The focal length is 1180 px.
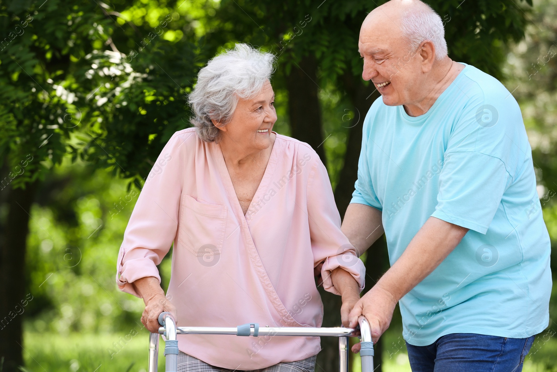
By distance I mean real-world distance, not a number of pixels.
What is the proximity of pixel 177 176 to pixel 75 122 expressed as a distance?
11.7 ft

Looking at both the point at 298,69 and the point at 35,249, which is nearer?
the point at 298,69

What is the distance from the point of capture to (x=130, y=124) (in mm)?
7551

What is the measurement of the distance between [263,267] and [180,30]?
5579 millimetres

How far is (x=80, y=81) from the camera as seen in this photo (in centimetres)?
790

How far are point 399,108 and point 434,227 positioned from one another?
0.94 metres

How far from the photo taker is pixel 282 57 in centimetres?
753

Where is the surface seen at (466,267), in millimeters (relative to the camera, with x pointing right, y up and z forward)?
(663, -288, 4160)

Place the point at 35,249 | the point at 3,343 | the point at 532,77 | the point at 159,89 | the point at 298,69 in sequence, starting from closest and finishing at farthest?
the point at 159,89 < the point at 298,69 < the point at 3,343 < the point at 532,77 < the point at 35,249

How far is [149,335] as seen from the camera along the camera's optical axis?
437cm

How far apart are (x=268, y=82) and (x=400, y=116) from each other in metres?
0.56

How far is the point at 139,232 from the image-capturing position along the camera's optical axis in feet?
15.0

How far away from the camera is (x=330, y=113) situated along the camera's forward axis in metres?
12.7

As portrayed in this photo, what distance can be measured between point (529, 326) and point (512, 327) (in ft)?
0.34

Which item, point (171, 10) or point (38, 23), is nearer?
point (38, 23)

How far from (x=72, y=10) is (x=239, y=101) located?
11.4ft

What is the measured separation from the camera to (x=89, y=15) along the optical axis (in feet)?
25.4

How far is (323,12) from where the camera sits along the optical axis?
7305 mm

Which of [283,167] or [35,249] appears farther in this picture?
[35,249]

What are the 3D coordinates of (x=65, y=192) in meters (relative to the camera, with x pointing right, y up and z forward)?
(-5.42, -0.17, 30.08)

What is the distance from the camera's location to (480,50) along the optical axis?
7594 mm

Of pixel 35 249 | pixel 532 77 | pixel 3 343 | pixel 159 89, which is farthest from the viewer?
pixel 35 249

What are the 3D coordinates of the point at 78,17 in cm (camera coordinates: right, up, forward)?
(-133, 111, 782)
